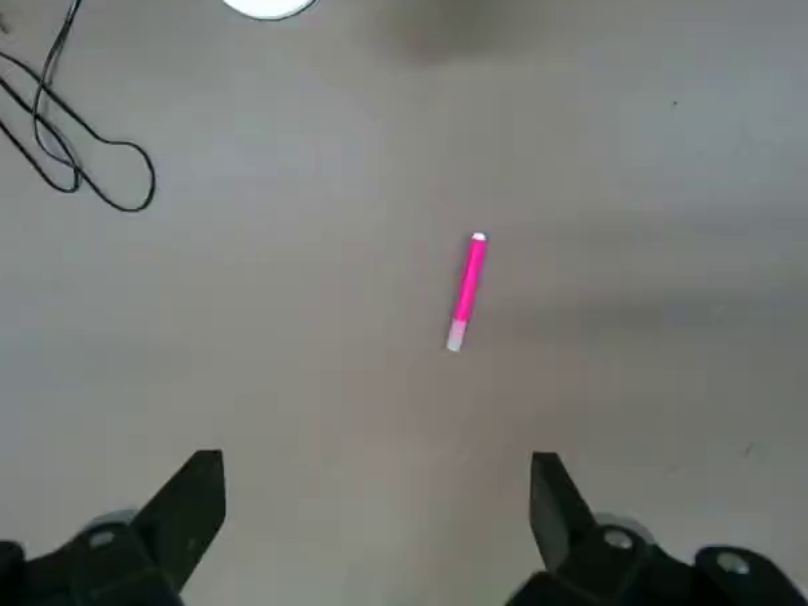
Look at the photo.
- the pink pen forward distance from tips along the approach axis: 41.2 centimetres
- L/R of the pink pen w.r.t. gripper: Right
